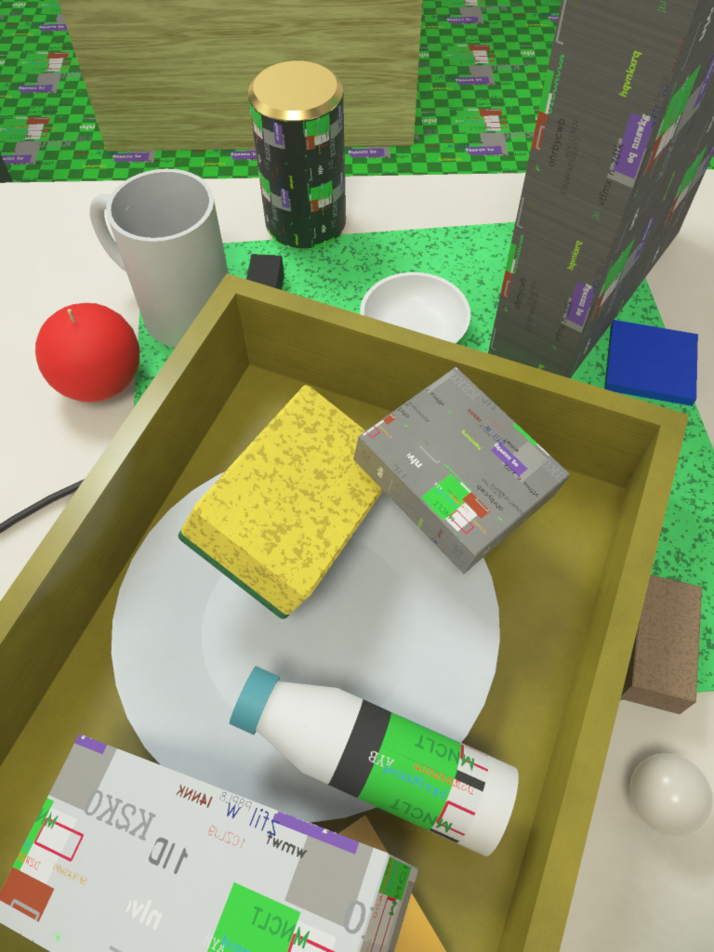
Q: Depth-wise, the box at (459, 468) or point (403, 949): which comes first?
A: Point (403, 949).
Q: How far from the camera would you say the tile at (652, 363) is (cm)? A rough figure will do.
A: 56 cm.
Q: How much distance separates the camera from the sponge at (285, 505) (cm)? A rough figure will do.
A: 41 cm.
